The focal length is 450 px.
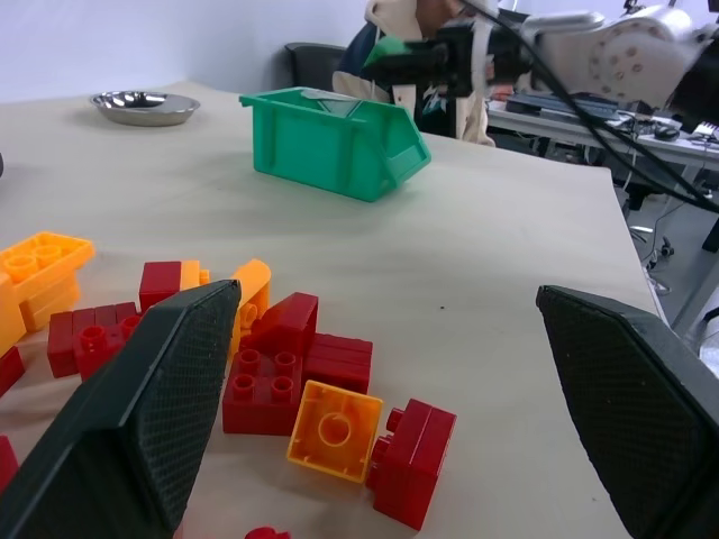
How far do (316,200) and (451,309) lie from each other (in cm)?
20.4

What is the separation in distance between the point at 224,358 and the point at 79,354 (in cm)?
13.8

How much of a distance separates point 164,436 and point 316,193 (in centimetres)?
40.9

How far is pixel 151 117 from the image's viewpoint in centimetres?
60.3

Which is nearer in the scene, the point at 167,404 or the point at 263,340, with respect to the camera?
the point at 167,404

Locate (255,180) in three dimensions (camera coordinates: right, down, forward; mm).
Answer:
(-110, -96, 469)

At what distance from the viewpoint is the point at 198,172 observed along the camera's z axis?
47.0 cm

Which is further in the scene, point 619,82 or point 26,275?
point 619,82

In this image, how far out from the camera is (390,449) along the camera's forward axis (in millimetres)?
155

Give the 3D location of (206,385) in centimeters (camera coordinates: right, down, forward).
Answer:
(-2.8, 2.1, 8.0)

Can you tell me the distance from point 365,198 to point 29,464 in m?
0.415

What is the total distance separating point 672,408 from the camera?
61 mm

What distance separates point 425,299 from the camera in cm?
30.2

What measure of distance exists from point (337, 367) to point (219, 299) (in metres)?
0.125

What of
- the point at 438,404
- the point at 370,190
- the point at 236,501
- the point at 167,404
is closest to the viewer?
the point at 167,404

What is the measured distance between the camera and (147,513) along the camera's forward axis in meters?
0.063

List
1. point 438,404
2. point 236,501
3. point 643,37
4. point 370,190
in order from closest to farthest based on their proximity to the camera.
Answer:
point 236,501
point 438,404
point 643,37
point 370,190

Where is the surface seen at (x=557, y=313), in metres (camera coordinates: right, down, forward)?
(0.042, 0.009, 0.094)

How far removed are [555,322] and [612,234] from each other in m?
0.437

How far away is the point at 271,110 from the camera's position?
456mm

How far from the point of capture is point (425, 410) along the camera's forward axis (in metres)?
0.171

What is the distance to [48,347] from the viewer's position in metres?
0.196

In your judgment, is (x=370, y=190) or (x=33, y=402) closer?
(x=33, y=402)
